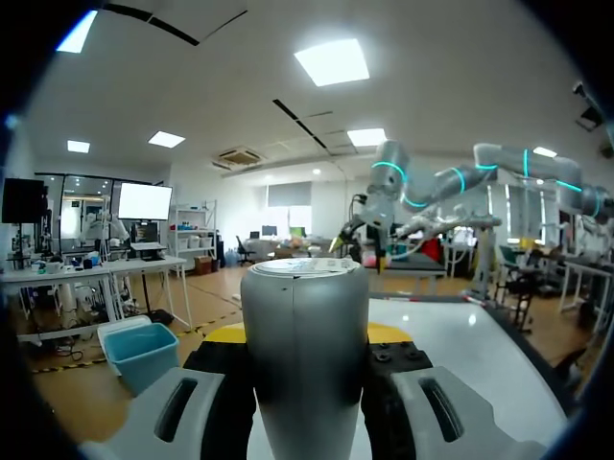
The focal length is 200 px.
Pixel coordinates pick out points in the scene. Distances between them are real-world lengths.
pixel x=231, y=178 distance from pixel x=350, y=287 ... 5.96 m
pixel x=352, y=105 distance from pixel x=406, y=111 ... 0.75 m
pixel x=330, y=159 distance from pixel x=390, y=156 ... 3.81 m
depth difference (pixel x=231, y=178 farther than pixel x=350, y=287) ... 5.24 m
